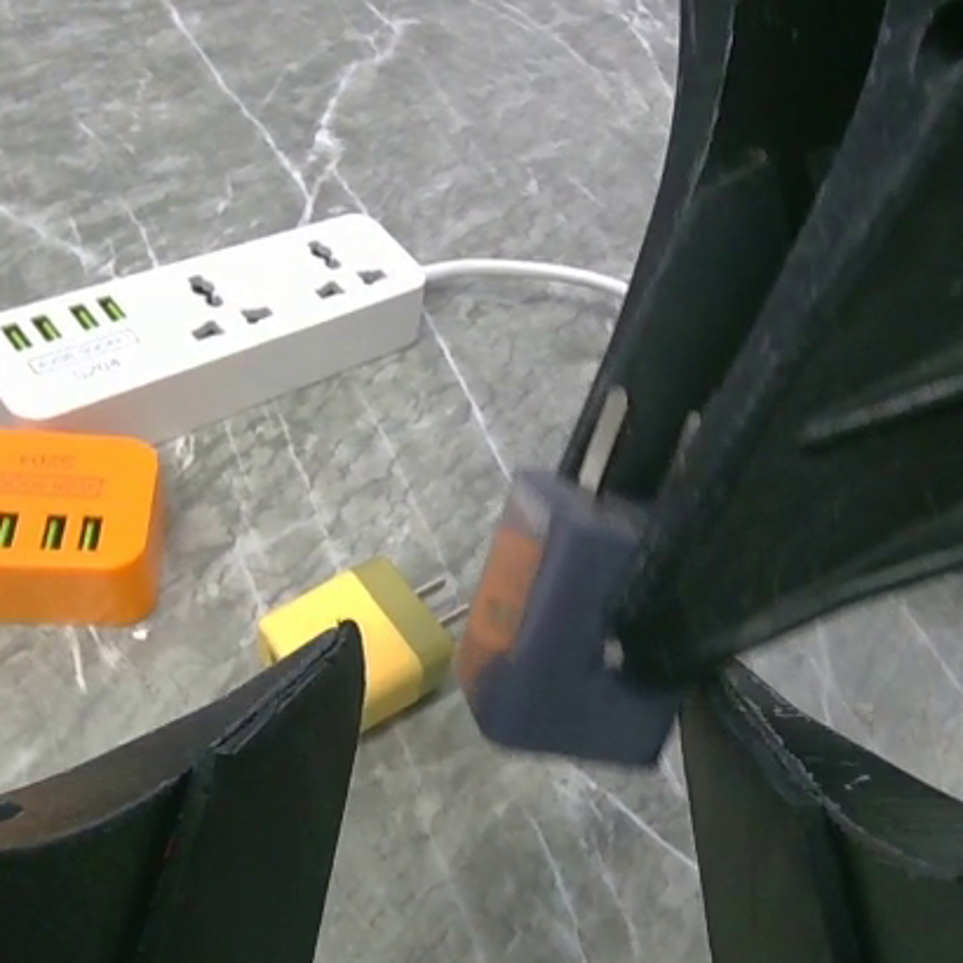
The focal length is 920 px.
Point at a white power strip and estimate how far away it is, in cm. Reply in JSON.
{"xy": [160, 351], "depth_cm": 30.5}
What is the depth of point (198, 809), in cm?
8.2
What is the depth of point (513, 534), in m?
0.129
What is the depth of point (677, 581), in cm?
11.3
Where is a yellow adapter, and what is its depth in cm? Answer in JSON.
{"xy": [409, 644], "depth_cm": 26.8}
